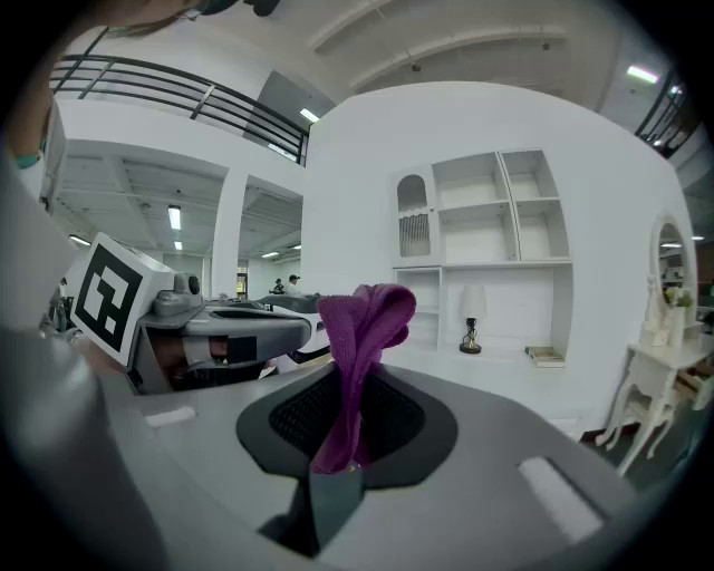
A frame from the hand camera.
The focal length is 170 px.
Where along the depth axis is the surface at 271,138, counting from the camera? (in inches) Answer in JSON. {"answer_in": 77.2}
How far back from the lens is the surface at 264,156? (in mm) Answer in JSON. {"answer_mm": 1604}
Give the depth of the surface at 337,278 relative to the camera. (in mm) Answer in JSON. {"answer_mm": 1644}
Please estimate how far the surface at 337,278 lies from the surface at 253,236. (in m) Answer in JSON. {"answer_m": 3.453}
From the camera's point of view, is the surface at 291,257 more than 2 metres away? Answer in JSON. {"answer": true}
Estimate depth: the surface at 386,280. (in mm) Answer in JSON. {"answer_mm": 1316}
